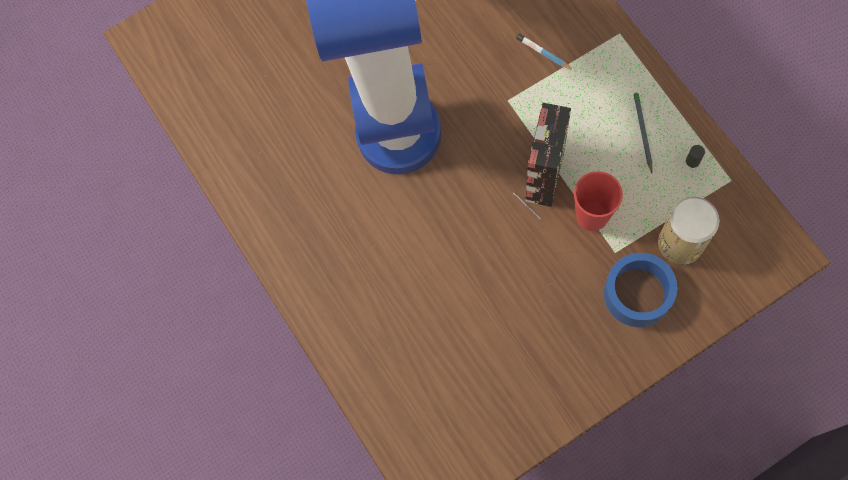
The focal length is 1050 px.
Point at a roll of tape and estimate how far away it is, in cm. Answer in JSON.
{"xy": [651, 267], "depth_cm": 151.3}
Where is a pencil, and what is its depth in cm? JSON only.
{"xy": [543, 51], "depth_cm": 163.6}
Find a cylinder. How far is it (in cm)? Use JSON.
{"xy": [695, 156], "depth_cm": 153.9}
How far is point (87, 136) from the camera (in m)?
2.377
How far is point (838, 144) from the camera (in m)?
2.249
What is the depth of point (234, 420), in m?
2.171
